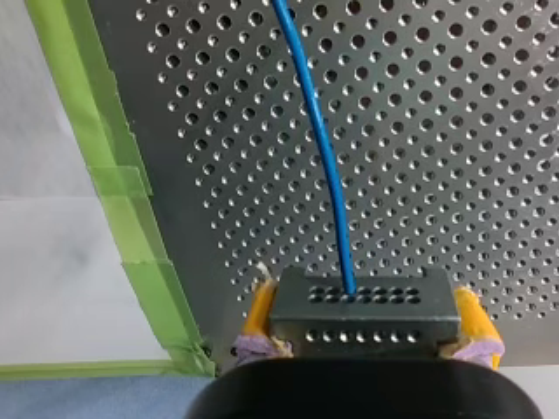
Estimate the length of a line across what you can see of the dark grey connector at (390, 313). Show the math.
Physical size ≈ 4.4 cm
Edge pixels: (270, 312), (458, 314)
Size in pixels = √((458 - 270)² + (314 - 312)²) = 188 px
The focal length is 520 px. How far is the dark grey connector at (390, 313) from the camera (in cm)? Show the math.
Depth = focal length × physical size / size in pixels = 520 × 4.4 / 188 = 12.2 cm
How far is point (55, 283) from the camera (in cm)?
46.7
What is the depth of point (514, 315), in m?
0.460
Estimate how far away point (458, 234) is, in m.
0.415
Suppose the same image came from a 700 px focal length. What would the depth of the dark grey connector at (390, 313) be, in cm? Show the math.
Depth = focal length × physical size / size in pixels = 700 × 4.4 / 188 = 16.4 cm
